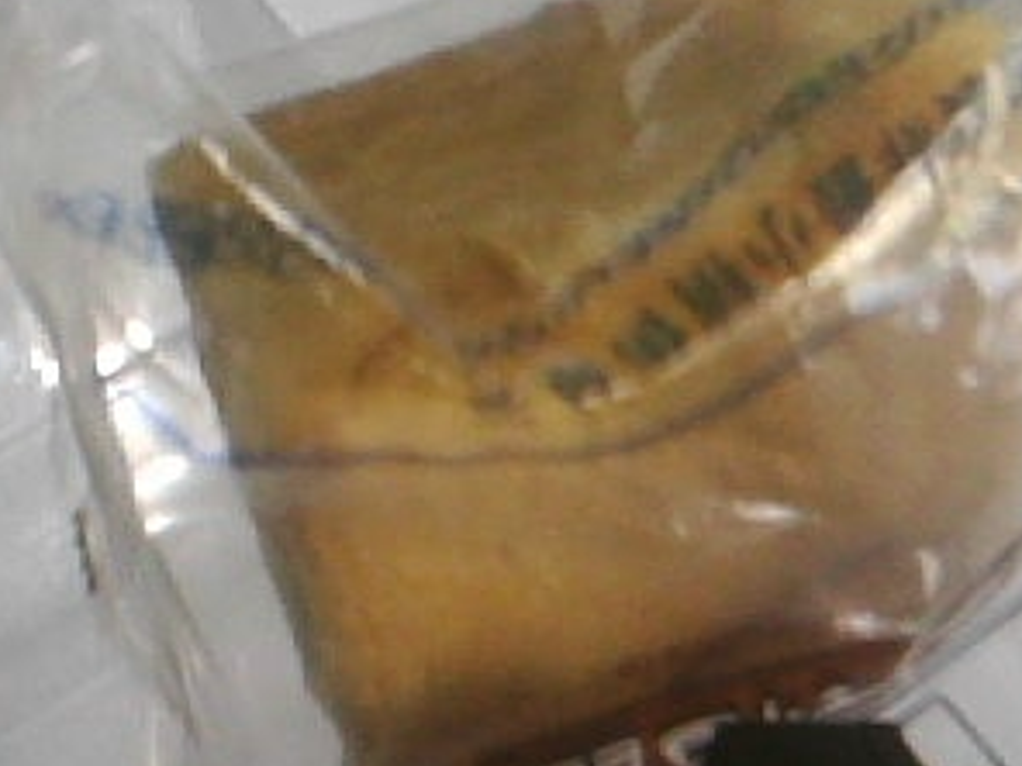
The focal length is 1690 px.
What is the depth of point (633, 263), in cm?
14.9
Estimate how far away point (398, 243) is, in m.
0.149
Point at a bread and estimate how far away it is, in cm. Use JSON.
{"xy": [605, 474], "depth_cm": 14.7}
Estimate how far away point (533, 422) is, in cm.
14.5
